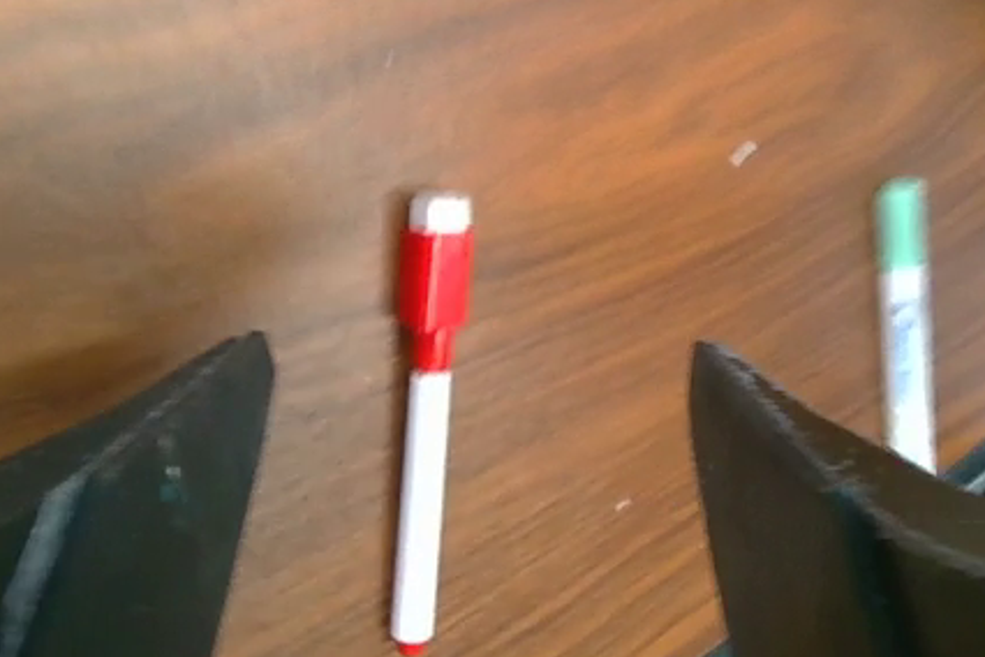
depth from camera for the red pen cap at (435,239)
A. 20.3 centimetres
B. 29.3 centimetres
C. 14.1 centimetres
A. 20.3 centimetres

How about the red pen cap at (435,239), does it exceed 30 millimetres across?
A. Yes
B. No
B. No

